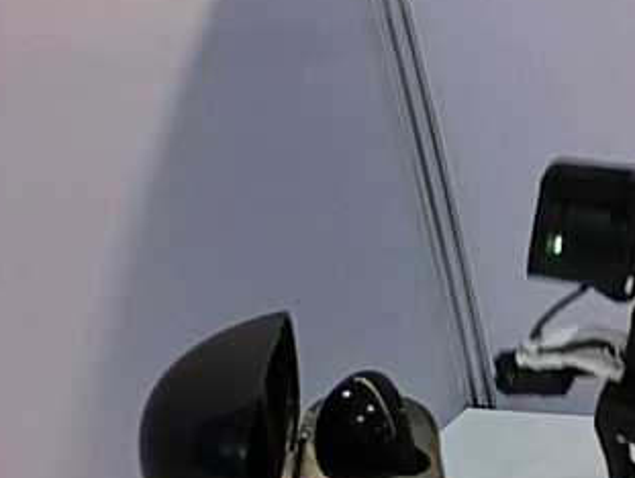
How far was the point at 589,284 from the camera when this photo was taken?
37.1 centimetres

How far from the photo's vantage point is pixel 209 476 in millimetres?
76

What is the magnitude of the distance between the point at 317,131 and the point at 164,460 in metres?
0.687

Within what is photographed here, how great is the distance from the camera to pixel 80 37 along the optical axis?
0.545 metres

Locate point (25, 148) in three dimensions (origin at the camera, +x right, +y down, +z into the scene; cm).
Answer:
(-22.8, -7.0, 50.8)

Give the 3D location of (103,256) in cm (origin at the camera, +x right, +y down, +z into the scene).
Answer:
(-17.6, 1.4, 55.4)

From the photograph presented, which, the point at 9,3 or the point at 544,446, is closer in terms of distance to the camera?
the point at 9,3

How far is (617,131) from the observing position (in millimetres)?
715

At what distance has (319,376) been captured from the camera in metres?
0.725

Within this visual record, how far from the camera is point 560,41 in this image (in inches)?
28.73

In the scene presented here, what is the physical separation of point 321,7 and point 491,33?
0.204 meters

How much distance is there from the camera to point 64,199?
53.2 cm

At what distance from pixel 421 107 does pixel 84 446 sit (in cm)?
57.8

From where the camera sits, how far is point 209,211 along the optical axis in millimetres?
639

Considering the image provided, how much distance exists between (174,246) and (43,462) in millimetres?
219

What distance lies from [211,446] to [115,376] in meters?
0.510

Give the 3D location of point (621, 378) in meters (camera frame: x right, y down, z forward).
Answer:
(0.188, 0.088, 0.398)

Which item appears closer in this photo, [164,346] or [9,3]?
[9,3]

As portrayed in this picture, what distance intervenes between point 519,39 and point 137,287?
50.8 cm

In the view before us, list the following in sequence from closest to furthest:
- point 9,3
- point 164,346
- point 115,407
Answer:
point 9,3 → point 115,407 → point 164,346

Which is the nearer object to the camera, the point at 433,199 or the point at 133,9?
the point at 133,9

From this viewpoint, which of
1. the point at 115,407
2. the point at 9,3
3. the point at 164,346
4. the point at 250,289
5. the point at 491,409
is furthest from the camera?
the point at 491,409

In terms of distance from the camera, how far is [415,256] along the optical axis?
0.863 metres
